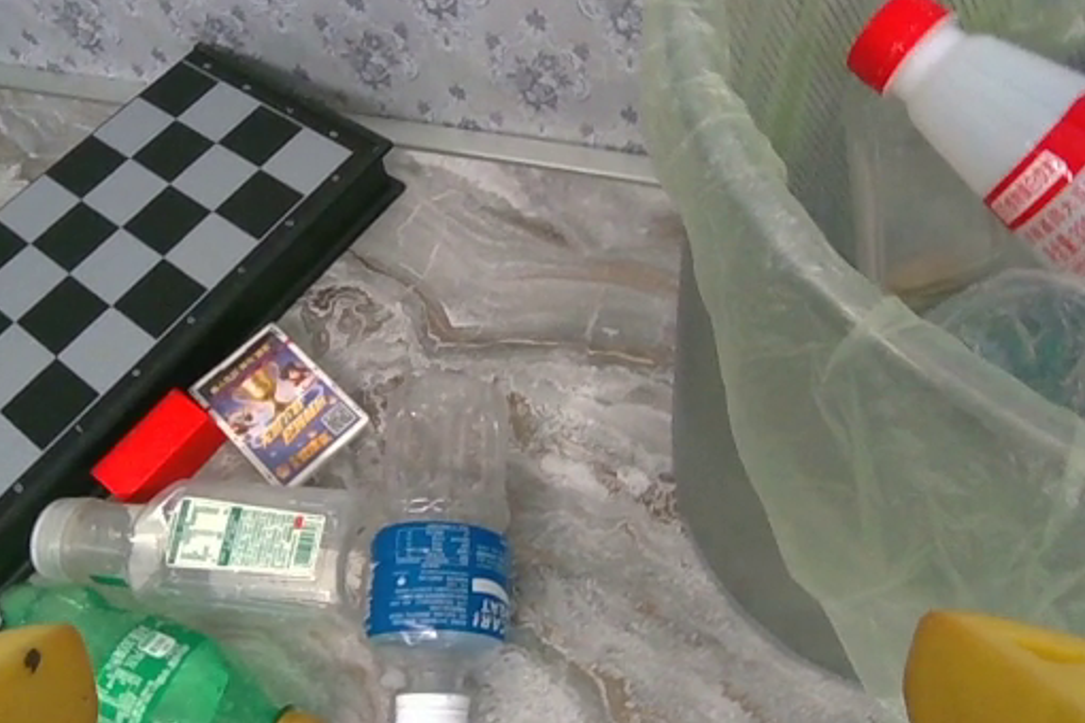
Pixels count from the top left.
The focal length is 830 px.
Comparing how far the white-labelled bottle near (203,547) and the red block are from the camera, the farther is the red block.
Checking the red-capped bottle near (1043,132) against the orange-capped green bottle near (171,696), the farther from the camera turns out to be the orange-capped green bottle.
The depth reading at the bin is 15.3 cm.
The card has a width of 6.1 cm.
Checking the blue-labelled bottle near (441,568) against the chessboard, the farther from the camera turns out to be the chessboard.
